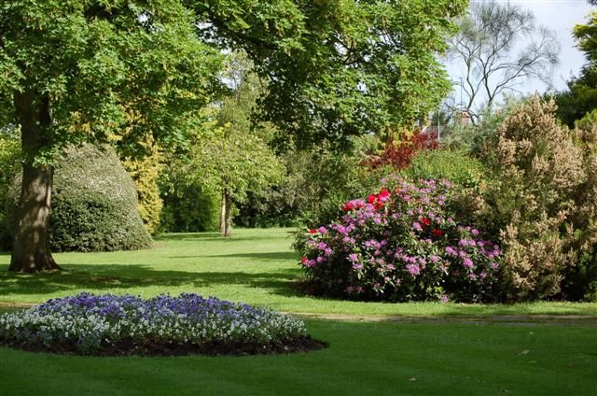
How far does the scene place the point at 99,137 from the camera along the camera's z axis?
16641 millimetres

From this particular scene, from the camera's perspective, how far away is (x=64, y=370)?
7.70 meters

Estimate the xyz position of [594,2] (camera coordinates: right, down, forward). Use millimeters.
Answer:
(14625, -9650, 40188)

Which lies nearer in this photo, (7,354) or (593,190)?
(7,354)

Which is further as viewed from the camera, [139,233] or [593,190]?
[139,233]

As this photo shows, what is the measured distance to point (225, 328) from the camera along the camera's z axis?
930cm

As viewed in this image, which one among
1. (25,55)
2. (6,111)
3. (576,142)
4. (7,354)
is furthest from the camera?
(6,111)

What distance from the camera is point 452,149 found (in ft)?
131

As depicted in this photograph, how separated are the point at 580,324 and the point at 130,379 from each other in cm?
778

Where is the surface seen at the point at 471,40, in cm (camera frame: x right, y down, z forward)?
(1286, -1168, 6050)

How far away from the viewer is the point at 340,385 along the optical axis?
7.19 m

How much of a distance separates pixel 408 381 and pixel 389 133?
45.8ft

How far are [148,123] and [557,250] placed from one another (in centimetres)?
860

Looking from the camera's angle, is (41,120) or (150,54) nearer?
(150,54)

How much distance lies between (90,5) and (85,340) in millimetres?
9684

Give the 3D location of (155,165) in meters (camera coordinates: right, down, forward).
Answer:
(-6.62, -1.49, 37.62)

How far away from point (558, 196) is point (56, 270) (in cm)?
1192

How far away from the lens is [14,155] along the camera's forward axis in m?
32.6

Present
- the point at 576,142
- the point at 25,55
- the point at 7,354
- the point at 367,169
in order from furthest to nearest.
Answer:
the point at 367,169, the point at 576,142, the point at 25,55, the point at 7,354

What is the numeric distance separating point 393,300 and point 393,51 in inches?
244

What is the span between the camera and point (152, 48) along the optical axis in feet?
51.2

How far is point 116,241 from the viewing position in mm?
31281

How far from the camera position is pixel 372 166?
33.2 metres
